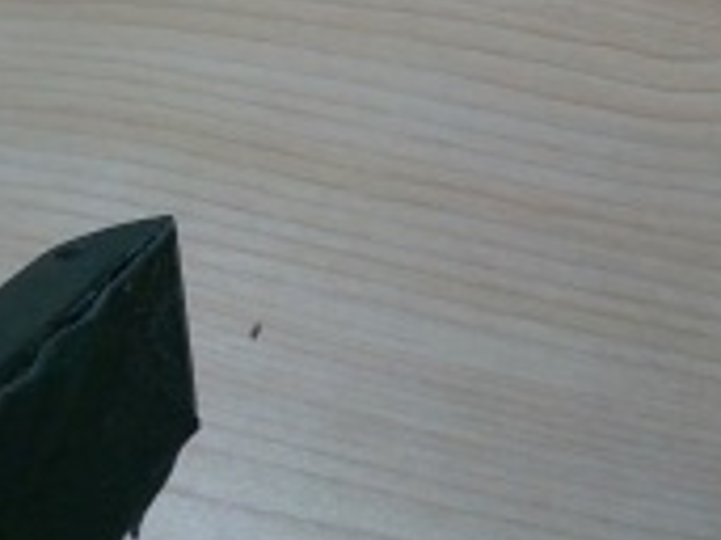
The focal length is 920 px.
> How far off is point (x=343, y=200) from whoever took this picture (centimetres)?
18.6 centimetres
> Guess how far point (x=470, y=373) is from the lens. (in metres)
0.160 metres
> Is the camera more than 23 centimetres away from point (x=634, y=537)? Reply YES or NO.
NO
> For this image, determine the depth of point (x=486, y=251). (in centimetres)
17.3 centimetres
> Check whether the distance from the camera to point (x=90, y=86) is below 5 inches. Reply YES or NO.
NO
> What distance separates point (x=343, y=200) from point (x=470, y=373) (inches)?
1.8 inches
